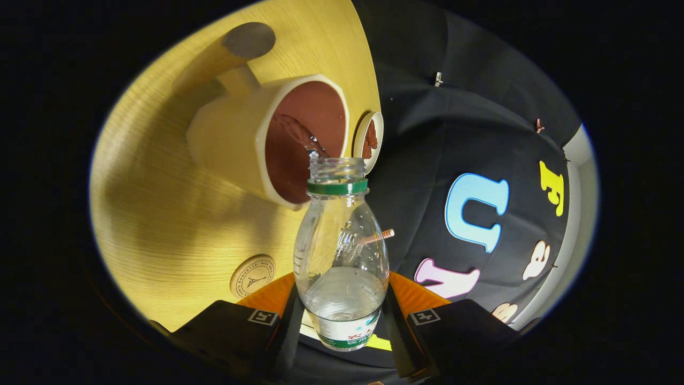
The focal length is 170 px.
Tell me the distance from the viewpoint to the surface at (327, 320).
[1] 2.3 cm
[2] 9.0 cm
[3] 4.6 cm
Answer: 2
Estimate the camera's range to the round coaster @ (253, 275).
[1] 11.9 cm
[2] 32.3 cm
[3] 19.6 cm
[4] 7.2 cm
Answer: 3
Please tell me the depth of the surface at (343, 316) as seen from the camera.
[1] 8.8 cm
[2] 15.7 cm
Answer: 1
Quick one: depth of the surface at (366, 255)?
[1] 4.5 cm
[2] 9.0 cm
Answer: 2
